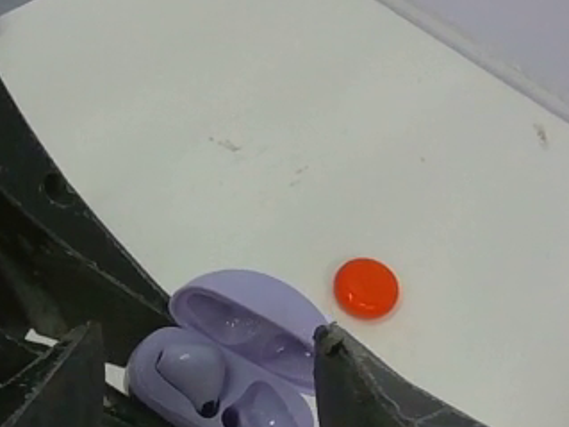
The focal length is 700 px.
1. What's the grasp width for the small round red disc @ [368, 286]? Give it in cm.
roughly 4.9 centimeters
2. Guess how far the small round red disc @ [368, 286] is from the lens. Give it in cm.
roughly 51.6 centimeters
